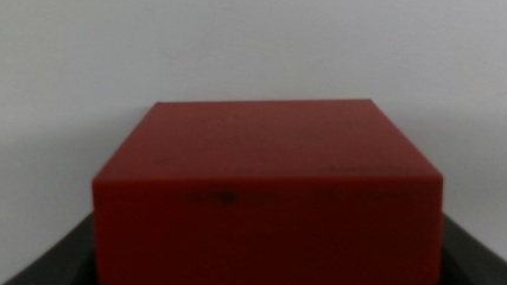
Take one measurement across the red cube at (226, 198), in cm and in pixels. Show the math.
Actual span: about 5.2 cm
Endpoints: (94, 198), (441, 198)
Apparent span = 441 - 94 = 347 px
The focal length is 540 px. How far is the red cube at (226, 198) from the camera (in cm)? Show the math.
Depth = focal length * actual span / apparent span = 540 * 5.2 / 347 = 8.1 cm
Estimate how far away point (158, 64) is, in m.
0.12
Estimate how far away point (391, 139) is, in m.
0.10
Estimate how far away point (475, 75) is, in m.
0.13
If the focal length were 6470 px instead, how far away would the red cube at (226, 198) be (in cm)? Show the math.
Depth = focal length * actual span / apparent span = 6470 * 5.2 / 347 = 97.0 cm
